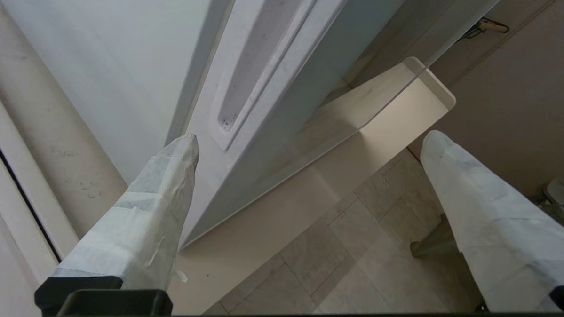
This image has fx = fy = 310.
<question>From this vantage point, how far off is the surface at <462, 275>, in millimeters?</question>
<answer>Roughly 1977 millimeters.</answer>
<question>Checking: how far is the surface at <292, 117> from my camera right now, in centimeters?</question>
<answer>Around 16.9 centimeters.</answer>
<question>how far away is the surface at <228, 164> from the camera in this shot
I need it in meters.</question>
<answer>Estimated at 0.167 meters.</answer>
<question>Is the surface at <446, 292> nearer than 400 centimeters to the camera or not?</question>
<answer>yes</answer>
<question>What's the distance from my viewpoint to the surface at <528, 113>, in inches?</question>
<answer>I'd say 66.8 inches.</answer>
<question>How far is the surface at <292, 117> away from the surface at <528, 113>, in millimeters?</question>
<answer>It's about 2076 millimeters.</answer>
